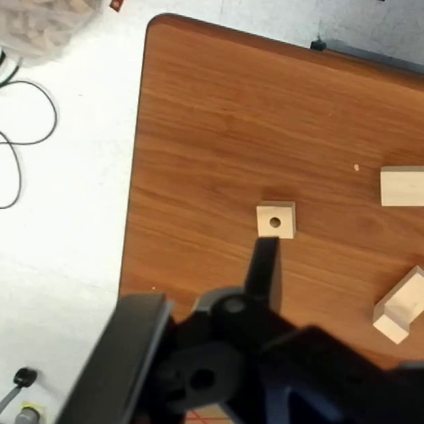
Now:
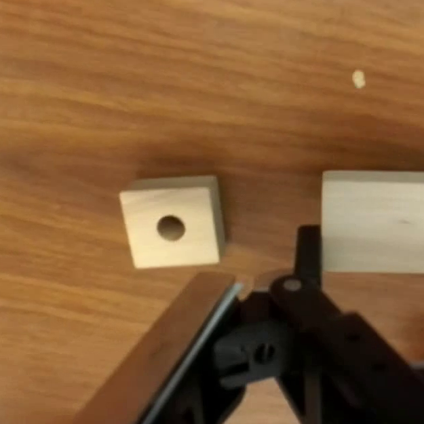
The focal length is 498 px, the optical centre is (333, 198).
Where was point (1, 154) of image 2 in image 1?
[208, 185]
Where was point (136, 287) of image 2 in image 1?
hidden
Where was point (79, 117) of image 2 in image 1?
[241, 173]
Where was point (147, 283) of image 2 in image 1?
hidden
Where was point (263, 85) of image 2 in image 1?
[316, 167]
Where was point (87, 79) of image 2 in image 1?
[246, 159]
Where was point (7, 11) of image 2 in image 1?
[220, 132]
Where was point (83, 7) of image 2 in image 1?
[249, 132]
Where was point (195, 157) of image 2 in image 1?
[286, 193]
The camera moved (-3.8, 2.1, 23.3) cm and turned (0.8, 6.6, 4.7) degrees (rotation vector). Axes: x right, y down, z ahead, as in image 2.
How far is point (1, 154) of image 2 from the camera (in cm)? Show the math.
Same point in image 1: (208, 185)
Lens distortion: small
Corrected for the turn = (208, 185) rotated by (-0.8, -6.6, -4.7) degrees = (145, 205)
Disparity in x = 145 - 1 = 144 px
Pixels from centre = 145 - 333 = -188 px
Depth = (focal length * move right - pixels from centre * move ahead) / disparity = (498 * (-3.8) - (-188) * 23.3) / 144 = (-1892.4 - (-4380.4)) / 144 = 2488 / 144 = 17.3 cm
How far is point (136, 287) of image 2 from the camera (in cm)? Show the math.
Same point in image 1: hidden, so can't triangulate
Estimated depth ≈ 19.1 cm
